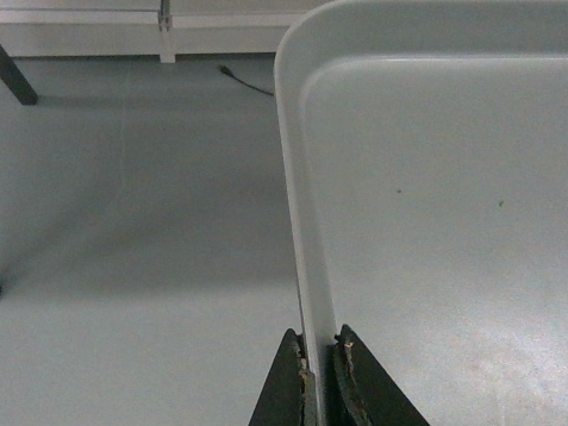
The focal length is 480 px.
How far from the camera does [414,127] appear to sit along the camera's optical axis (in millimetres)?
143

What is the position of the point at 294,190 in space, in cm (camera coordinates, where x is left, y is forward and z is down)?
(-0.2, 12.1, -0.6)

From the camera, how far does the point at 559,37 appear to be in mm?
161

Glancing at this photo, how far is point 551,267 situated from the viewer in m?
0.116

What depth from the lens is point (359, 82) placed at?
15.2 centimetres

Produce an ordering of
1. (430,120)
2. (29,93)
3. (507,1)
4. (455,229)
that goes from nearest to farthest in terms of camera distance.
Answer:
(455,229)
(430,120)
(507,1)
(29,93)

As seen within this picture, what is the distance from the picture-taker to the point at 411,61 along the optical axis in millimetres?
158

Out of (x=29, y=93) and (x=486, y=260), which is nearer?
(x=486, y=260)

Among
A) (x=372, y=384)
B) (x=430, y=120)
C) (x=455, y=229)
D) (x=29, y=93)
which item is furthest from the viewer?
(x=29, y=93)

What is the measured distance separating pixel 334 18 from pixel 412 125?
41 millimetres

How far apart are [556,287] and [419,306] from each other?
0.034 m

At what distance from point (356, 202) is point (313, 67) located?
5.1cm

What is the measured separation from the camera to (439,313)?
0.108 metres

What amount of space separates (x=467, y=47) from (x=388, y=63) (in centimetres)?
2.6

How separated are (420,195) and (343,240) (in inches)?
1.04

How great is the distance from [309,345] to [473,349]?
0.130 feet

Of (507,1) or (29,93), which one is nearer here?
(507,1)

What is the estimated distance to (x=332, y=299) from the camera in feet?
0.363

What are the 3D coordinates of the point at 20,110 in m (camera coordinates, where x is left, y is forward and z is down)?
(0.672, 1.215, -0.263)

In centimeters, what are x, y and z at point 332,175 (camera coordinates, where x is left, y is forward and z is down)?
(-1.3, 13.1, -1.0)

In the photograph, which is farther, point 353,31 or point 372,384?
point 353,31

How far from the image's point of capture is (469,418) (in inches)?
3.86

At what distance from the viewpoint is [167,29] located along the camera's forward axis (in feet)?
4.124
